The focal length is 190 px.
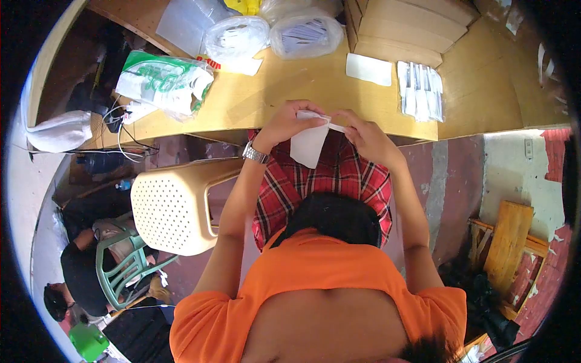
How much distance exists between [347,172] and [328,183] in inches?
2.36

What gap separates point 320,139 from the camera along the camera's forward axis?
1.183 feet

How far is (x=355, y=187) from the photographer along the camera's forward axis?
44.9 cm

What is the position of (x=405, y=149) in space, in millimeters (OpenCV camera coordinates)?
(685, -197, 946)

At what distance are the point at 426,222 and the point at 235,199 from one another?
38.2cm

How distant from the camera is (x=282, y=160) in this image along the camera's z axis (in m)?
0.529

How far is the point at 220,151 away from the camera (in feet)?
3.377

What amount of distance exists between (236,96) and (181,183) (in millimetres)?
282

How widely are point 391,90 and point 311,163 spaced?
11.97 inches

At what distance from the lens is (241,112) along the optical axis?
0.451 metres

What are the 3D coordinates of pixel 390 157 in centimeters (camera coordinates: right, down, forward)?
(16.8, -4.2, 28.0)

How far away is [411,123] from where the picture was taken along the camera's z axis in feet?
1.308

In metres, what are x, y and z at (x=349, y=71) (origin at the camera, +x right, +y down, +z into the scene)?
(0.152, -0.287, 0.400)

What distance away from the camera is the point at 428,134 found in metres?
0.399

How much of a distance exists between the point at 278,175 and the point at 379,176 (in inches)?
10.74

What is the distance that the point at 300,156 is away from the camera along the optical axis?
40.0 cm

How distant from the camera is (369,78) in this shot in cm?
39.6
